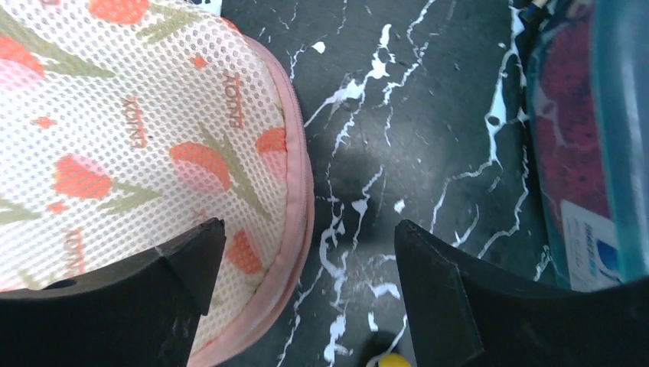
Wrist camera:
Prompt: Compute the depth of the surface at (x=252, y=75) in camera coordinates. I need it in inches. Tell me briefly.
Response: Maybe 5.2 in.

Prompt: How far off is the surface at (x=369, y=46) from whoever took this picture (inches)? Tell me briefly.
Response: About 6.4 in from the camera.

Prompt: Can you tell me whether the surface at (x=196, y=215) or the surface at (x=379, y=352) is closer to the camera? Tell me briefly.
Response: the surface at (x=196, y=215)

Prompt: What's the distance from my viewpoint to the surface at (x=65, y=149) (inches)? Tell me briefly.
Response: 5.4 in from the camera.

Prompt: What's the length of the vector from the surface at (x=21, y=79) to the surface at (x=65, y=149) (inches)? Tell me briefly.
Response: Looks like 1.1 in.

